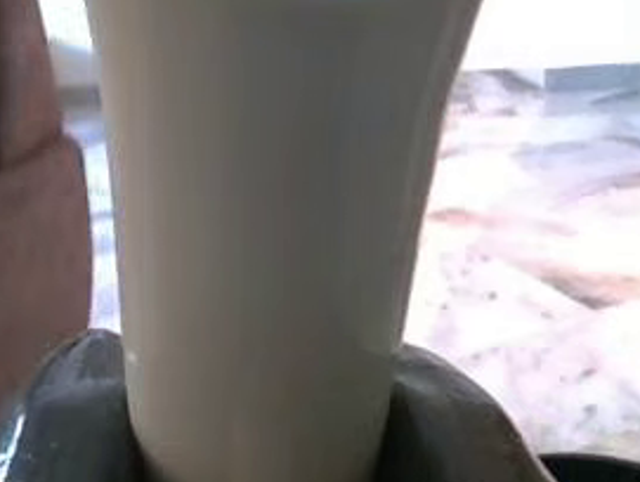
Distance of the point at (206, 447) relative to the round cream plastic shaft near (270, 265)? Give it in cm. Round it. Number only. 2
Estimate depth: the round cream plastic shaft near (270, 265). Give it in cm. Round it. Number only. 6
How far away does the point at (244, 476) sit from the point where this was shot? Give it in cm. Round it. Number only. 7
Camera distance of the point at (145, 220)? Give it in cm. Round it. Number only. 7
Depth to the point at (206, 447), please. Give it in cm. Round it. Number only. 7
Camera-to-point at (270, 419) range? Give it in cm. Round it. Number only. 7
